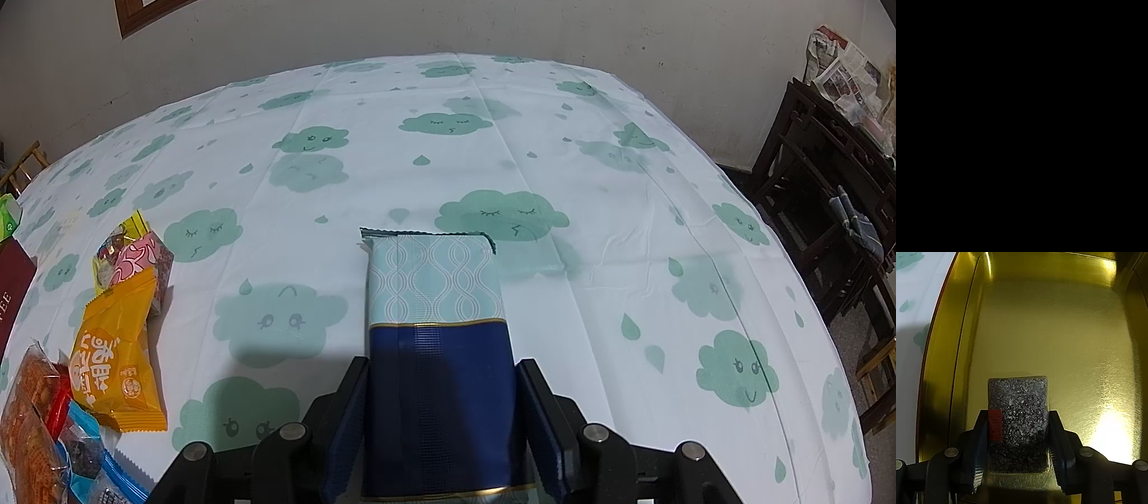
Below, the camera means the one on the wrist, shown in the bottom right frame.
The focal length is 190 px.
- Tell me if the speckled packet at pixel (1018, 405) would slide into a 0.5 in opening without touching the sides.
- no
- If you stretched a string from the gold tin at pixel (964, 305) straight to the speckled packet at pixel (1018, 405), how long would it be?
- approx. 3.6 in
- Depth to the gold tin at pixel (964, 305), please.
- approx. 5.7 in
